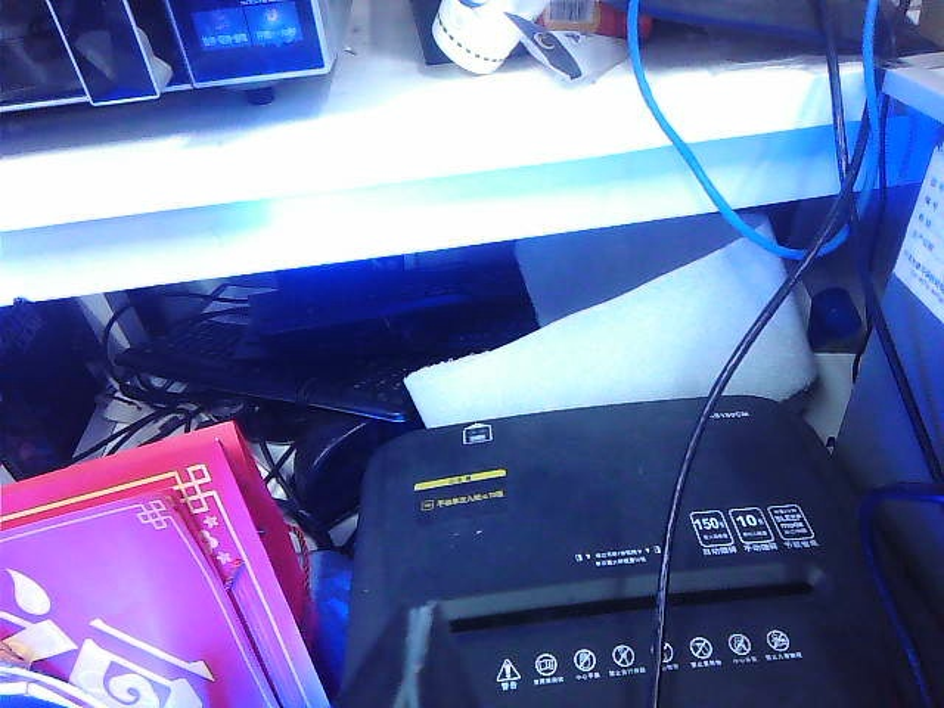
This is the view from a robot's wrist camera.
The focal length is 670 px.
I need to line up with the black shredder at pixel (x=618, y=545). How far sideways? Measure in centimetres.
right 9.1

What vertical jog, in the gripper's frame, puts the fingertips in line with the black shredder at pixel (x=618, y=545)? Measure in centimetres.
down 24.3

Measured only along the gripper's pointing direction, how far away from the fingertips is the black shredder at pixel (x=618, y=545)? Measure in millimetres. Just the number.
236

